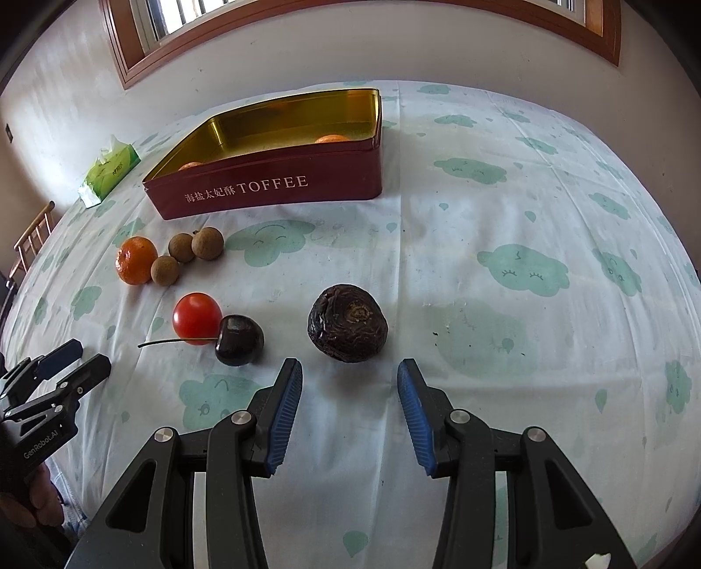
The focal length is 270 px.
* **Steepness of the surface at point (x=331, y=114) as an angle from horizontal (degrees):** 85
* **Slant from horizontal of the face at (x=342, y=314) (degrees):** 25
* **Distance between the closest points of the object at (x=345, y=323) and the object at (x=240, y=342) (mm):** 26
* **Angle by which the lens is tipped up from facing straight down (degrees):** 36
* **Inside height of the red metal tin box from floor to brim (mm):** 48
